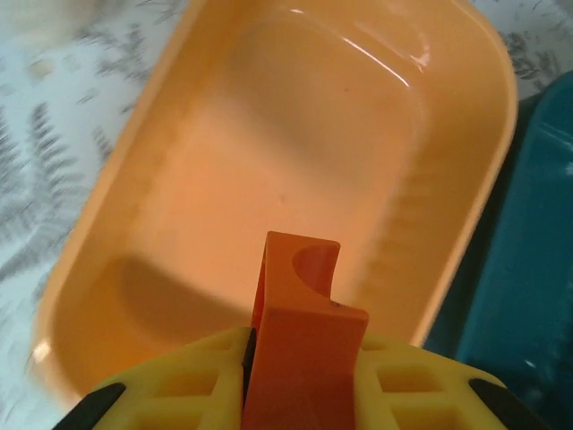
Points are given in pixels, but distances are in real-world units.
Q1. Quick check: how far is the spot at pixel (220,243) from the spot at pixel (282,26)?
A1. Roughly 13.2cm.

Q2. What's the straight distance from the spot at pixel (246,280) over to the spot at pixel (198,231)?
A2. Roughly 4.1cm.

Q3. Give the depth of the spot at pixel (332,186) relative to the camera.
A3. Roughly 22.1cm.

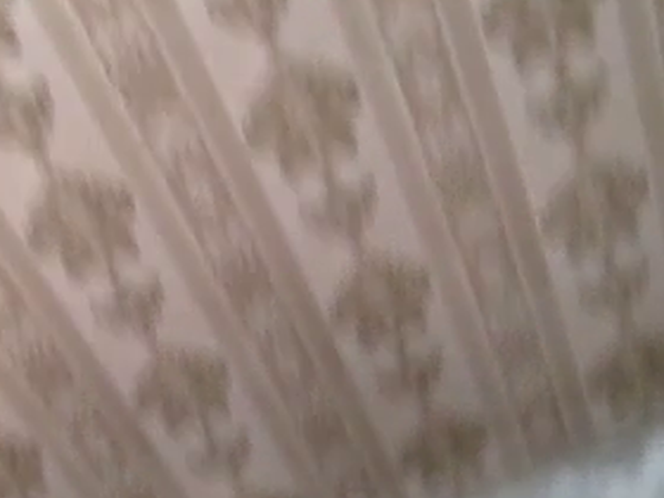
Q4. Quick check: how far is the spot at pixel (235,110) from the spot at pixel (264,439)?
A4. Roughly 23.2cm.

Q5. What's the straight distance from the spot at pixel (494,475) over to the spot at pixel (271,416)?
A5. Roughly 17.4cm.

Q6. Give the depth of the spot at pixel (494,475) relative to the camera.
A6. Roughly 67.5cm.

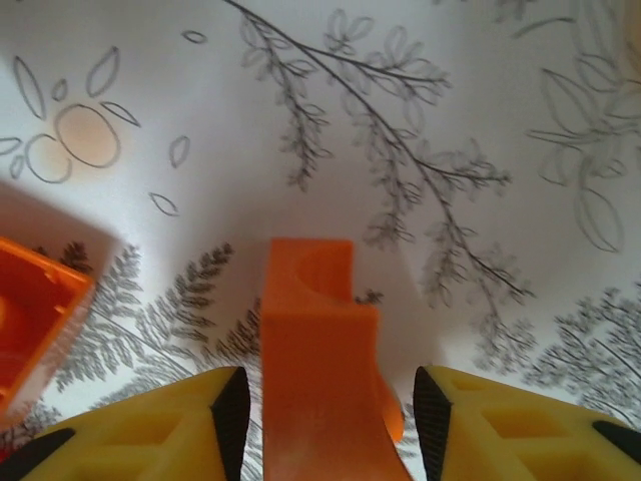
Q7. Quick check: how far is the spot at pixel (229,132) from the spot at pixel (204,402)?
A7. Roughly 5.3cm.

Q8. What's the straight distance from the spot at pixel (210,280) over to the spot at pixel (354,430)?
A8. Roughly 4.7cm.

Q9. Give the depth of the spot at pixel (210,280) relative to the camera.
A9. Roughly 9.2cm.

